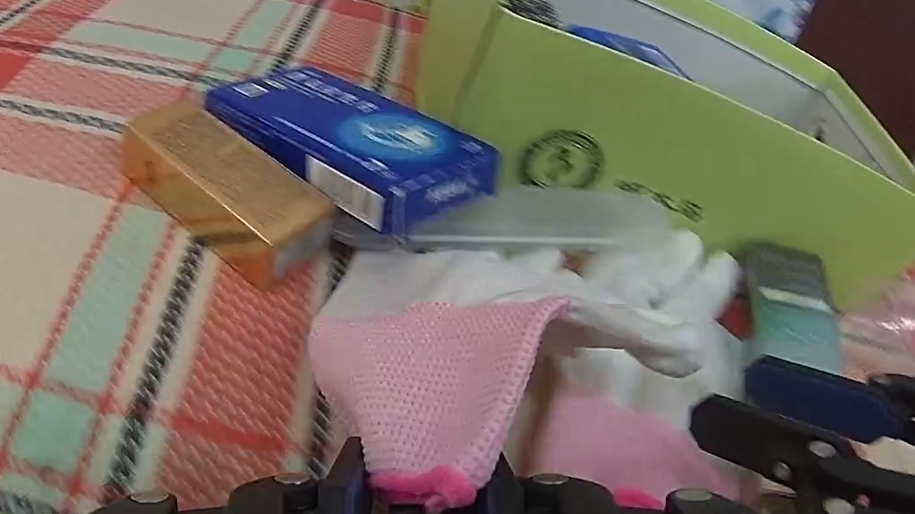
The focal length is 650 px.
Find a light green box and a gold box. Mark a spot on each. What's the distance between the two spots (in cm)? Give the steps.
Light green box: pixel (730, 148), depth: about 24.3 cm
Gold box: pixel (257, 216), depth: about 19.7 cm
Offset across the image: about 18.2 cm
Depth offset = 24.3 - 19.7 = 4.6 cm
Distance = sqrt(offset across the image^2 + depth offset^2) = sqrt(18.2^2 + 4.6^2) = 18.8 cm
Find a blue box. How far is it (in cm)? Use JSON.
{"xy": [389, 164], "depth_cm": 21.2}
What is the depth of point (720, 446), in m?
0.16
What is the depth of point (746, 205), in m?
0.27
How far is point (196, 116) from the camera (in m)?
0.22
